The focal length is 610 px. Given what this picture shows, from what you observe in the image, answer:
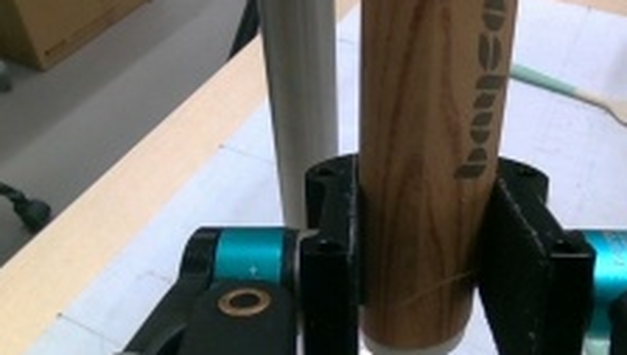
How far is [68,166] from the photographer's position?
58.36 inches

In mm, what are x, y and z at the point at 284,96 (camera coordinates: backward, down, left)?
(-162, -21, 7)

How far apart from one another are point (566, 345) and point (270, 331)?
0.125ft

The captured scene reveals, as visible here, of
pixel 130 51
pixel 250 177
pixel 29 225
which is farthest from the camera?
pixel 130 51

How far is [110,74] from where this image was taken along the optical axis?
68.42 inches

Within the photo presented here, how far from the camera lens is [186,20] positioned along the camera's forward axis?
1919 millimetres

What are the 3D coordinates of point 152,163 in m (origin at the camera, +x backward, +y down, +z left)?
(-0.563, -0.013, 0.144)

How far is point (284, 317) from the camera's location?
68 mm

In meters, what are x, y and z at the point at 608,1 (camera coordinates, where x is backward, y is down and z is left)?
(-0.725, -0.219, -0.366)

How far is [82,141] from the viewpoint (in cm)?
154.4

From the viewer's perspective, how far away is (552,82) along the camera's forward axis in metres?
0.599

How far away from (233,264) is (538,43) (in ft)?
2.125

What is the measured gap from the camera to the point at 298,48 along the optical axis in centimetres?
15.1

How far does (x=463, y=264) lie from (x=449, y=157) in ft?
0.061

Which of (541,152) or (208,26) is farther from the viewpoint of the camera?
(208,26)

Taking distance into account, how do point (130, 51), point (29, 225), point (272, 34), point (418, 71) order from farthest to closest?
point (130, 51), point (29, 225), point (272, 34), point (418, 71)

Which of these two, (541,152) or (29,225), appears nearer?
(541,152)

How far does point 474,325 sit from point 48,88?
156.3 centimetres

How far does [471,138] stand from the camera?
86 mm

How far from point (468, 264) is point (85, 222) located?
1.568ft

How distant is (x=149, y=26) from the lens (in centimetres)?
190.0

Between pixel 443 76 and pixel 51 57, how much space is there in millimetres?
1859
